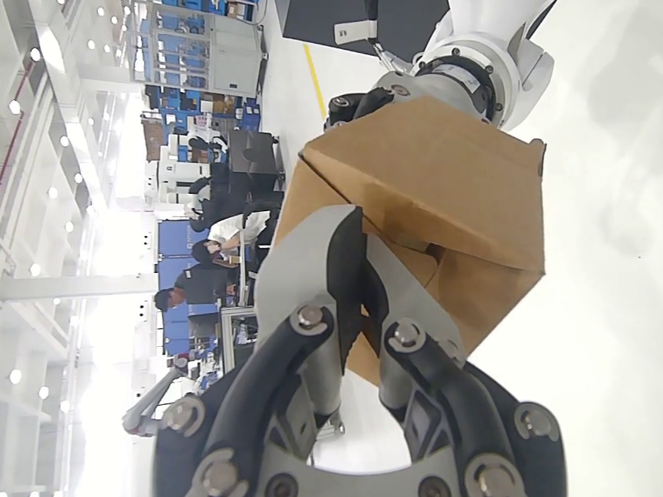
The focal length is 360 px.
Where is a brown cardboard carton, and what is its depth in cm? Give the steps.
Position in the image: (448, 190)
Endpoints: (317, 138), (543, 269)
Span in the image = √((543 − 317)² + (269 − 138)²) = 261 px
True span ≈ 8.6 cm
Distance from the camera = focal length × true span / span in the image = 360 × 8.6 / 261 = 11.9 cm
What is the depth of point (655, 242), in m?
0.380
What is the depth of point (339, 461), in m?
3.157
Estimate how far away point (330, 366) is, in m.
0.089
